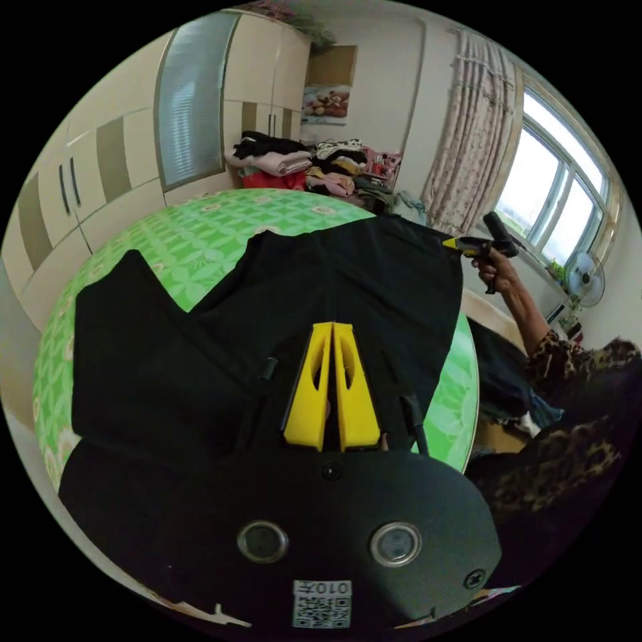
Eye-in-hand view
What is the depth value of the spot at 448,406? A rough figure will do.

19 cm.

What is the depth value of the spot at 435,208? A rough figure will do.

119 cm.

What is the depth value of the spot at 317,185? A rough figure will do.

120 cm.

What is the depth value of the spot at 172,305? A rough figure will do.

22 cm.

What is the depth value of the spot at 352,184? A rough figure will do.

120 cm.

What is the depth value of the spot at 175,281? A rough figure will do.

27 cm.

